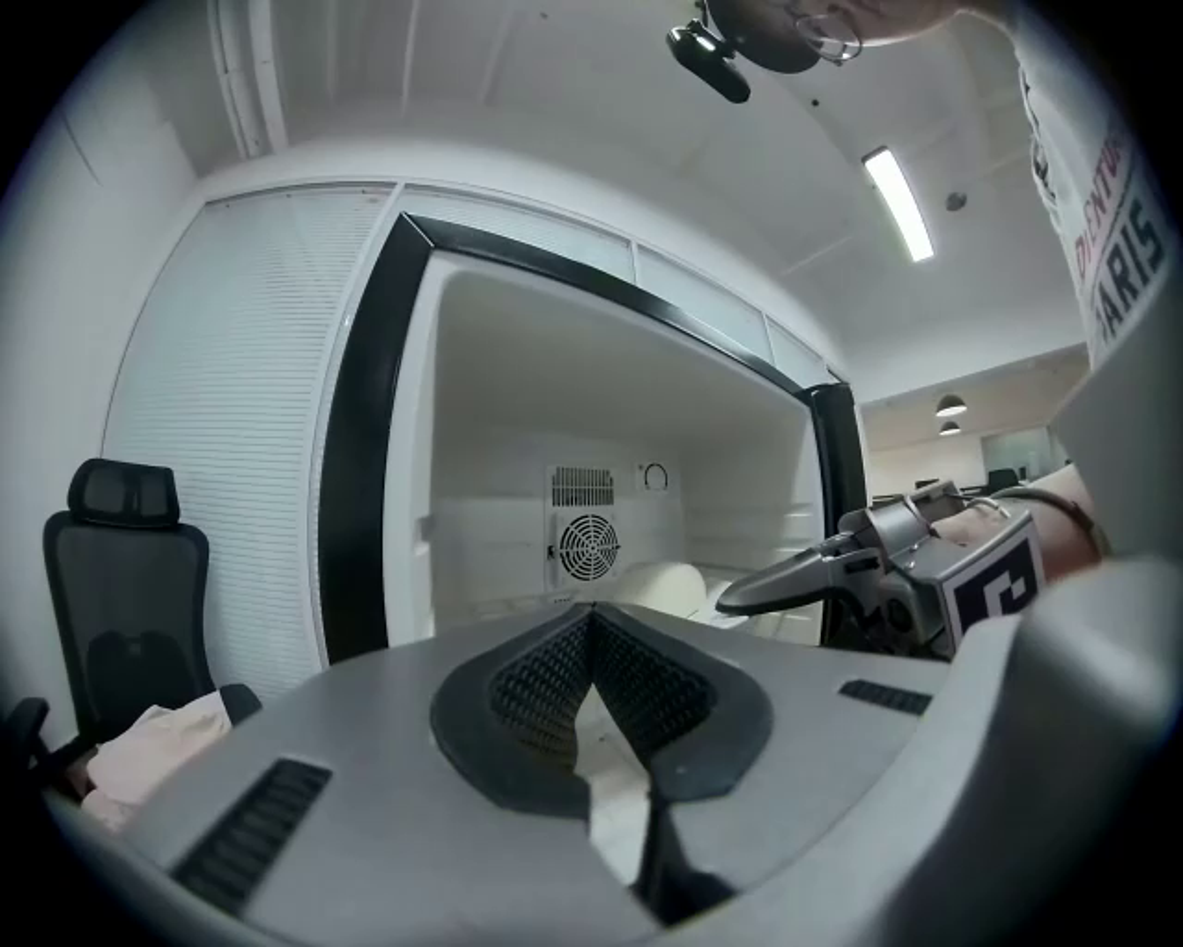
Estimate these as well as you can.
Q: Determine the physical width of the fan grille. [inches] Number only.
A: 3.1
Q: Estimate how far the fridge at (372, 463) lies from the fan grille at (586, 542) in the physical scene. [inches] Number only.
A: 10.8
